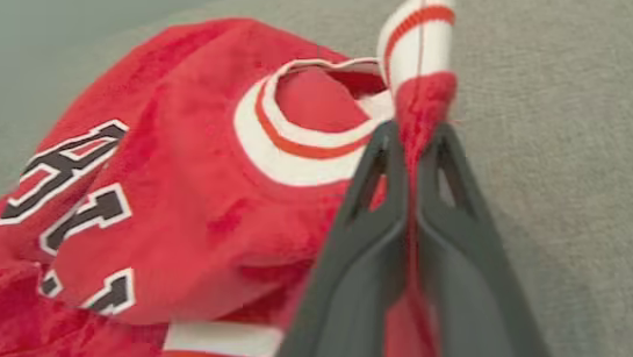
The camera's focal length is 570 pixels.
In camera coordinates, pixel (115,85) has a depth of 261 mm.
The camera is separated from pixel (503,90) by 253 mm.
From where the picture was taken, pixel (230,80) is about 223 mm away.
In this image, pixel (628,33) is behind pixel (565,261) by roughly 37 mm.
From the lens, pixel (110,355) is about 239 mm away.
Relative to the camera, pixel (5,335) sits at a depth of 269 mm.
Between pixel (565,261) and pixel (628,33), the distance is 114 mm.
